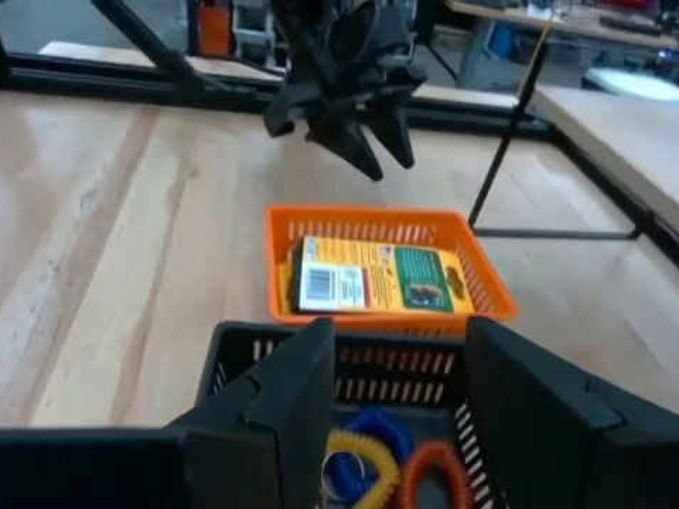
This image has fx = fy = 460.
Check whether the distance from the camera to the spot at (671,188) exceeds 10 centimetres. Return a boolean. True
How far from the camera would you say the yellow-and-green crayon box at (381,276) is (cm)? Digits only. 30.8
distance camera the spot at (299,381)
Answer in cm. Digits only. 7.2
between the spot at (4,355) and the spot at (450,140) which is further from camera spot at (450,140)
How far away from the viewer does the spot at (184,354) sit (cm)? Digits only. 29.4
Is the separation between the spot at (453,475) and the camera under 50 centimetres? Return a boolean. True
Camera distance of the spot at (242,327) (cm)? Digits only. 24.4
